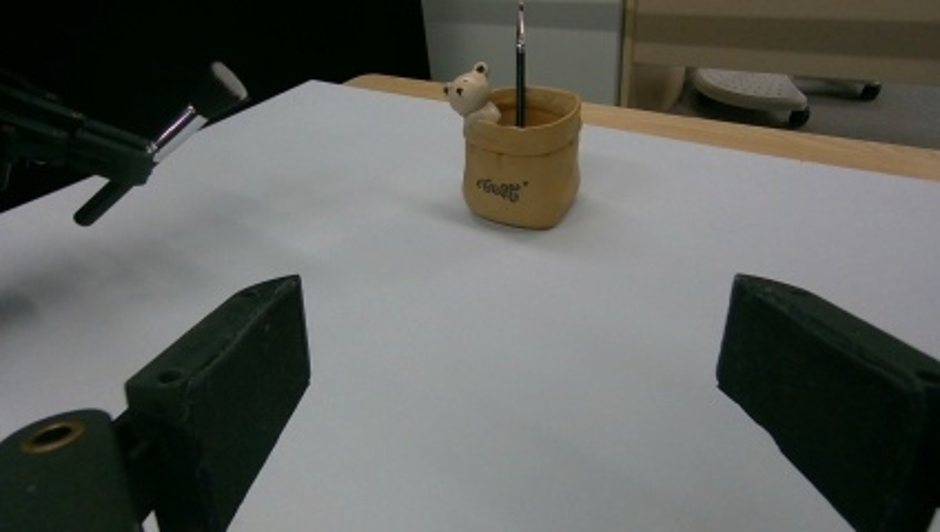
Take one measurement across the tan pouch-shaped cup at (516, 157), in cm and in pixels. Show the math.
Physical size ~ 7.3 cm
Edge pixels: (466, 157), (577, 157)
Size in the image = 577 - 466 = 111 px
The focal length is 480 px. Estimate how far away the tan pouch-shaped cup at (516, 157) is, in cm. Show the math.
Depth = focal length * physical size / size in the image = 480 * 7.3 / 111 = 31.6 cm
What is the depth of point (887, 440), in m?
0.064
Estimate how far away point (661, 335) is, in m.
0.252
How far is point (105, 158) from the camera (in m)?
0.297
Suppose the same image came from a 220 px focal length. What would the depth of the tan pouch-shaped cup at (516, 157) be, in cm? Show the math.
Depth = focal length * physical size / size in the image = 220 * 7.3 / 111 = 14.5 cm
